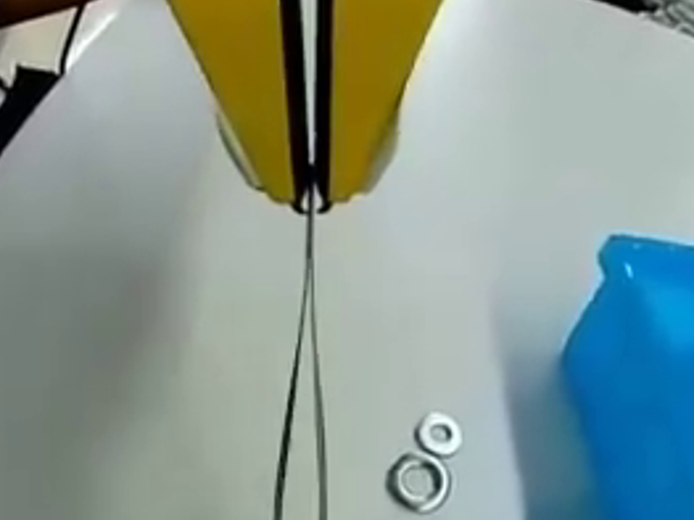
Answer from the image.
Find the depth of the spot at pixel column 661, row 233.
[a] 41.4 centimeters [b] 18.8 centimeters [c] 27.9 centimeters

c

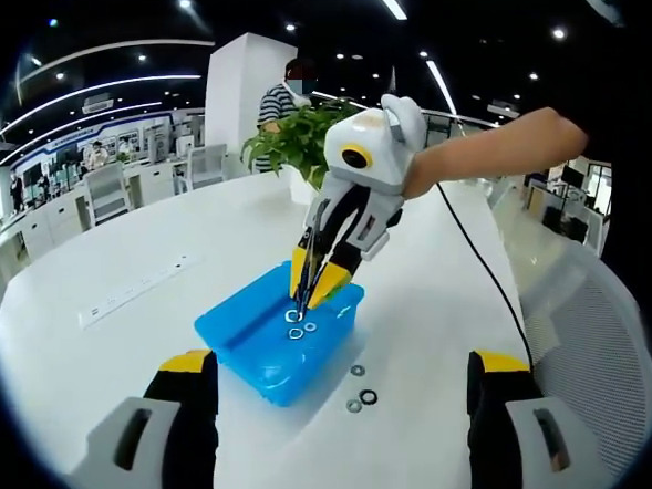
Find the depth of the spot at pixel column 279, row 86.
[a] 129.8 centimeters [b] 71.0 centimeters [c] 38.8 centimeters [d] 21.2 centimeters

a

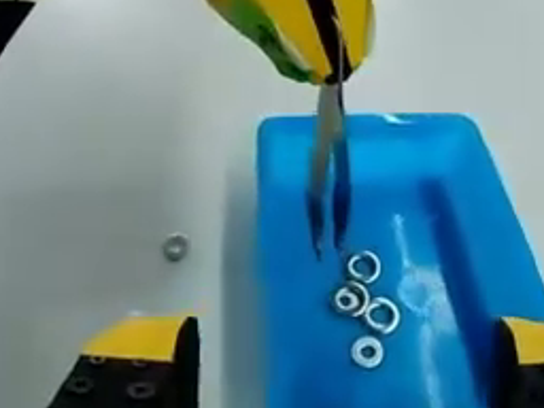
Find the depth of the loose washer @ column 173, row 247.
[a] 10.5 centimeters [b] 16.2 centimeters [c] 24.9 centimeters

c

